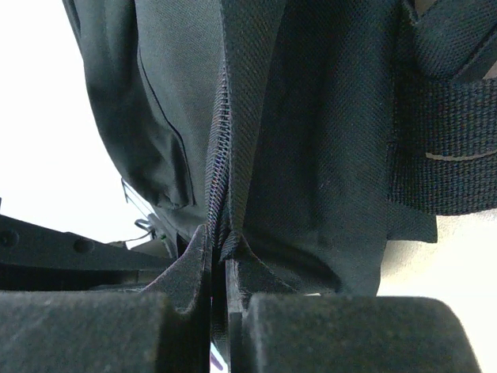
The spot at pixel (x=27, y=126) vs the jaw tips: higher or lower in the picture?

higher

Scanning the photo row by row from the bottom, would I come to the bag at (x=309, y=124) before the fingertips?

no

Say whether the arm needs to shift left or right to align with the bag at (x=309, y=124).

right

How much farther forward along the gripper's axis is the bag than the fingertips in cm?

2.6

